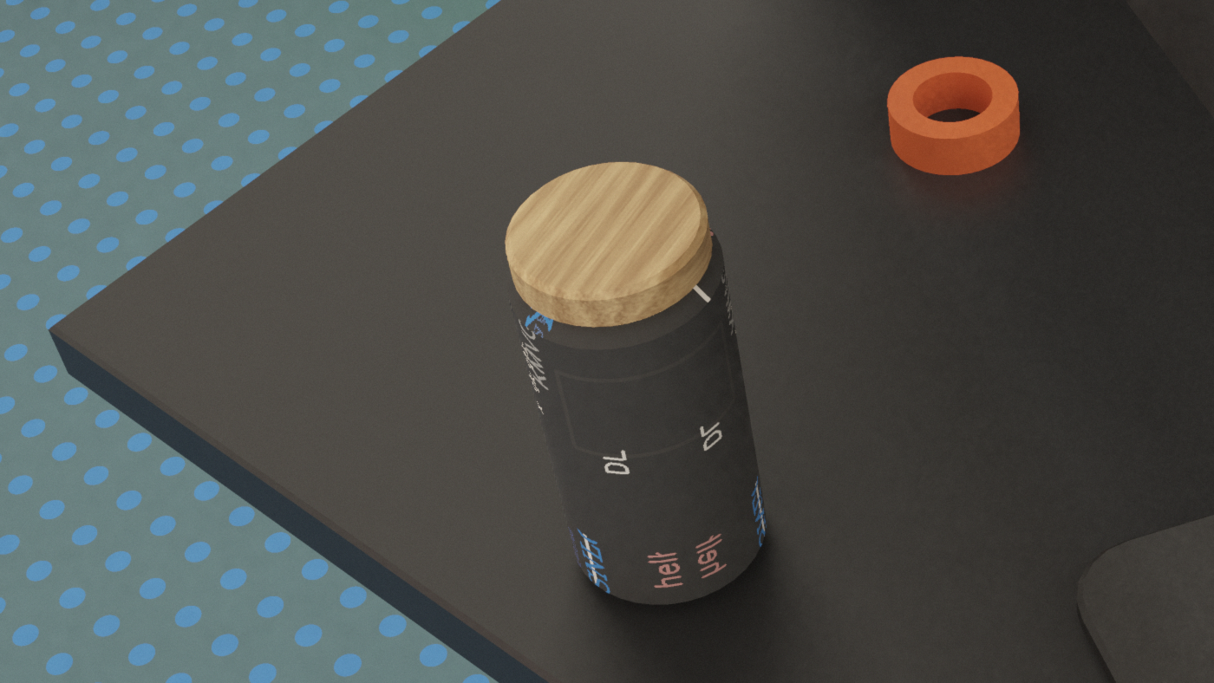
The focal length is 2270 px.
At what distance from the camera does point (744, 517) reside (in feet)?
2.501

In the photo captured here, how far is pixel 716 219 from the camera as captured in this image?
91.6cm

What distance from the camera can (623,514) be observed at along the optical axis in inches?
29.15

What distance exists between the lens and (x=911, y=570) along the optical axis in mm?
772

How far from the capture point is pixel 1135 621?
28.75 inches

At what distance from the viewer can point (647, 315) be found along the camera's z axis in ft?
2.239

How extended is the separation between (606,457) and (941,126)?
0.258 meters

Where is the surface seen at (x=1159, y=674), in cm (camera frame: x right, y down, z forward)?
(17.4, 10.5, 71.4)

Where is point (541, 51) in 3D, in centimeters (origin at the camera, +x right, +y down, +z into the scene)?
(-2.9, -13.0, 101.5)

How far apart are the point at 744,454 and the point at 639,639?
0.075 meters

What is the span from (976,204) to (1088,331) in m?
0.084

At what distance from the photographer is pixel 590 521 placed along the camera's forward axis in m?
0.753

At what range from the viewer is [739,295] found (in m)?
0.882

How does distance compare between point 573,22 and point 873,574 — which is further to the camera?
point 573,22

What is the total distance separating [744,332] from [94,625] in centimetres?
133.0

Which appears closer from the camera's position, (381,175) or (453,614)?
(453,614)

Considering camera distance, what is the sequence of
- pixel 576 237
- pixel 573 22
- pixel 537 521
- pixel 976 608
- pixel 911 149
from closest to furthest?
1. pixel 576 237
2. pixel 976 608
3. pixel 537 521
4. pixel 911 149
5. pixel 573 22
